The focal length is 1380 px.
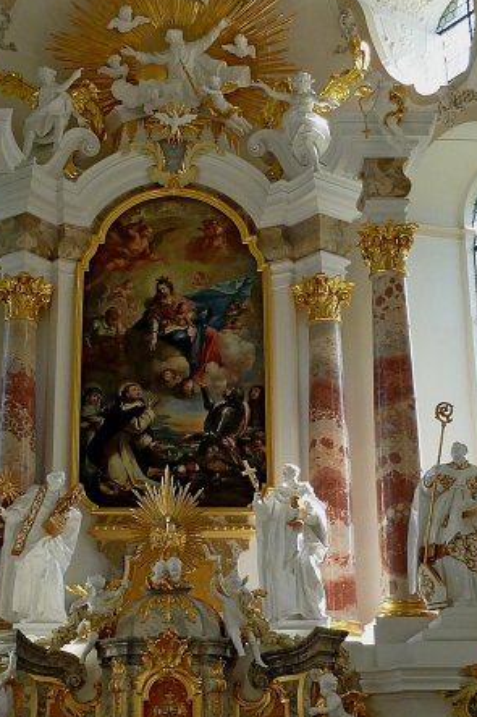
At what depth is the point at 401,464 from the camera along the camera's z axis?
13700 mm

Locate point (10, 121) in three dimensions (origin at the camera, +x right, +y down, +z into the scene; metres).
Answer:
(-2.47, -2.57, 14.90)

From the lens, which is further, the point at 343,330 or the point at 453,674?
the point at 343,330

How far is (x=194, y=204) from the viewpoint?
15736 mm

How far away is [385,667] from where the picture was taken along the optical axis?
38.2 feet

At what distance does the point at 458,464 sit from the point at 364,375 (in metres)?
3.11

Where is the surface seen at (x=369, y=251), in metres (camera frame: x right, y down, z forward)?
(1.37, -1.13, 14.54)

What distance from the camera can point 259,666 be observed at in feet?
38.7

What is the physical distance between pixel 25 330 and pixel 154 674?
4.66 m

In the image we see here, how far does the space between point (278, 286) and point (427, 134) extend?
2292mm

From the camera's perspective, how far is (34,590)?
1275 cm

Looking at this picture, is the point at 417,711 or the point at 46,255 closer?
the point at 417,711

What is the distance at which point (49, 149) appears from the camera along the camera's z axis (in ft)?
50.4

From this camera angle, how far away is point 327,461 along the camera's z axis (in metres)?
14.2

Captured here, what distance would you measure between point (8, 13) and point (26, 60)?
1.87ft

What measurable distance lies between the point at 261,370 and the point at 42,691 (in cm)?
483

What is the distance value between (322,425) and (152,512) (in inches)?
87.5

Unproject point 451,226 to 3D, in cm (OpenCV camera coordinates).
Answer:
(249, -154, 1624)

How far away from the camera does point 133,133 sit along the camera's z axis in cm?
1582

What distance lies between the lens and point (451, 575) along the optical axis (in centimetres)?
1213

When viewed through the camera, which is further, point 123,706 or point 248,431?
point 248,431
